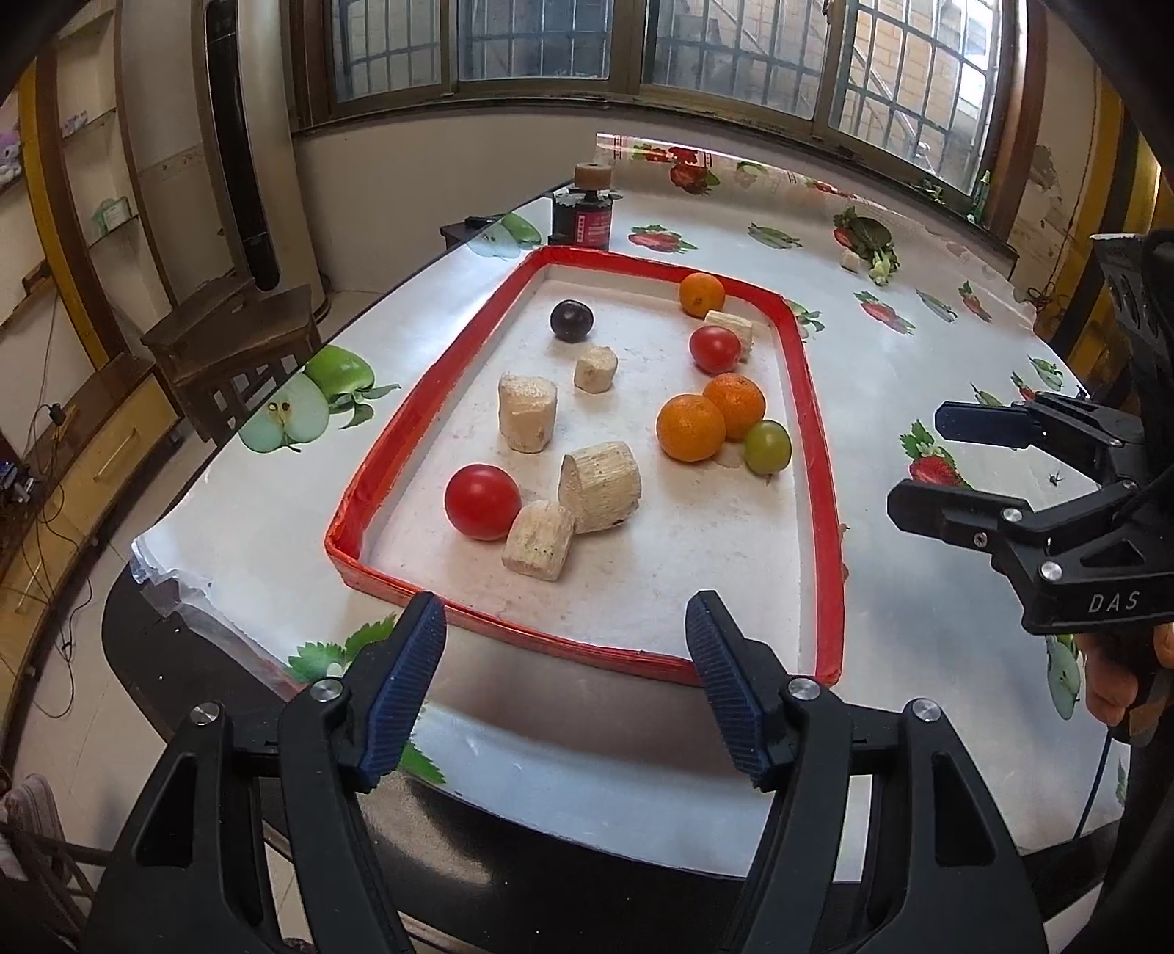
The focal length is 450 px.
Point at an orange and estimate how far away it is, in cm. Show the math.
Location: (690, 425)
Opposite edges: (690, 394), (690, 461)
Size in pixels = 461 − 394 = 67 px
Actual size ≈ 3.3 cm
Distance = focal length × actual size / size in pixels = 450 × 3.3 / 67 = 22.2 cm
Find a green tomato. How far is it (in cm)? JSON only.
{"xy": [768, 442], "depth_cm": 21.1}
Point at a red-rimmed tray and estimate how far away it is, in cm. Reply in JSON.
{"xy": [393, 459], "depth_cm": 20.0}
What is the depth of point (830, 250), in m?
0.500
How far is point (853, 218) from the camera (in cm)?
50.9
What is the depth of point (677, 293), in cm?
33.2
